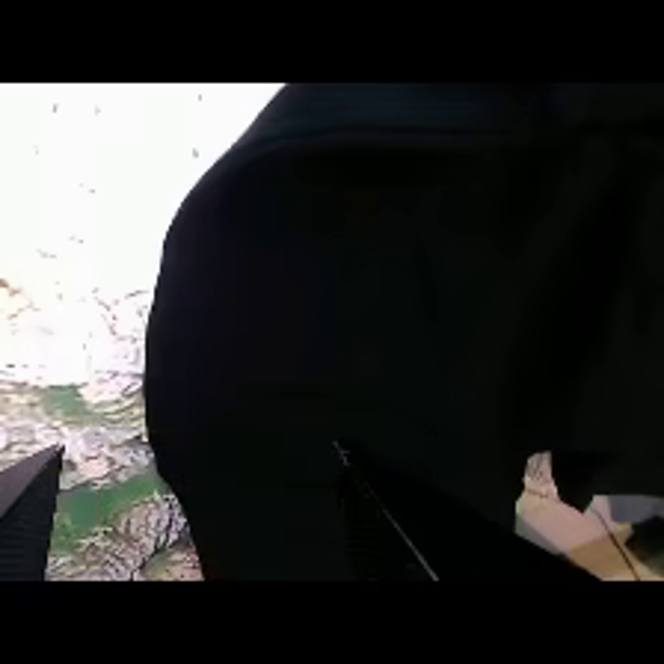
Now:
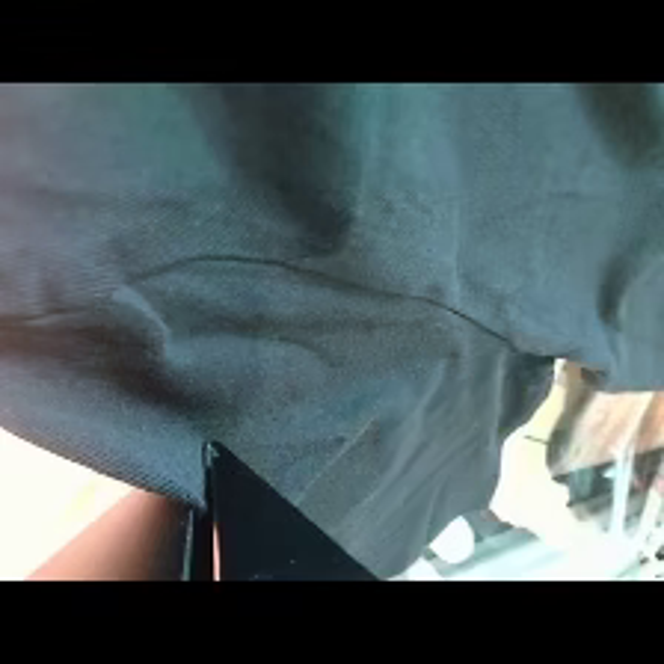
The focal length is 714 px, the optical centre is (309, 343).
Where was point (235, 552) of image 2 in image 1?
on the gripper
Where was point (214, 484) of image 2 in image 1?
on the gripper
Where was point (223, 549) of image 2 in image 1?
on the gripper
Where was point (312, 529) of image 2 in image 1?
on the gripper
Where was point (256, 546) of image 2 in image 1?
on the gripper
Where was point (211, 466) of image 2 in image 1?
on the gripper
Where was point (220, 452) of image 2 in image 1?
on the gripper
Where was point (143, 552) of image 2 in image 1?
on the gripper
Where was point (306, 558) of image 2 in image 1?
on the gripper
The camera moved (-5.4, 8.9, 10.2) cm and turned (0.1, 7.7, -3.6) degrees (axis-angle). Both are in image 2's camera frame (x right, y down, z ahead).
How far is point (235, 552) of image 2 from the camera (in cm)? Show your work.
In image 1: it moves with the camera, so can't triangulate
Depth ≈ 10.8 cm
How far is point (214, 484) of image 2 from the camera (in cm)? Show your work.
In image 1: it moves with the camera, so can't triangulate
Depth ≈ 13.4 cm
